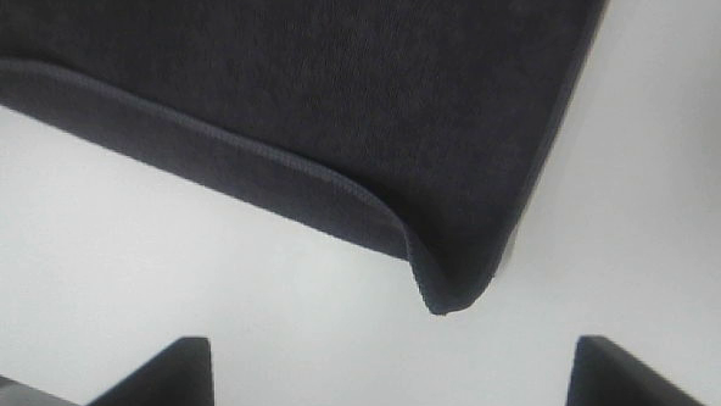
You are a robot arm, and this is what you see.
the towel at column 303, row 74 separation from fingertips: 23 cm.
